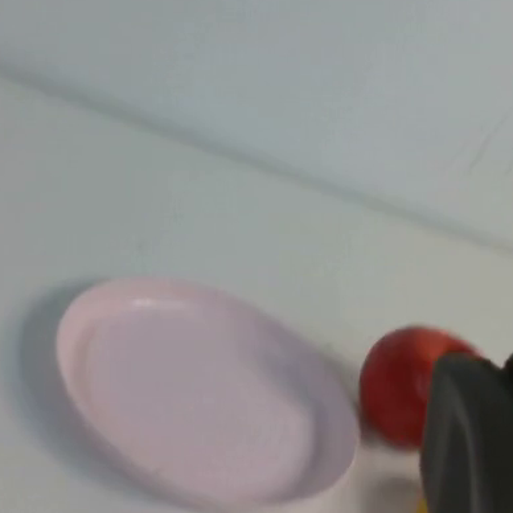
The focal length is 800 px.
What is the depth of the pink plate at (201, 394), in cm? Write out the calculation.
True size ~ 18.5 cm
Edges: (62, 316), (339, 479)
Size in the image = sqrt((339 - 62)**2 + (479 - 316)**2) = 321 px
Depth = focal length * true size / size in the image = 800 * 18.5 / 321 = 46.1 cm
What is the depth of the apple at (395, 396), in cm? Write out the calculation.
True size ~ 8.2 cm
Edges: (371, 433), (441, 329)
Size in the image = sqrt((441 - 371)**2 + (433 - 329)**2) = 125 px
Depth = focal length * true size / size in the image = 800 * 8.2 / 125 = 52.5 cm
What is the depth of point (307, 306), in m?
0.64
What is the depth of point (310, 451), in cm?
48.1
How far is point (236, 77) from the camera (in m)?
0.75
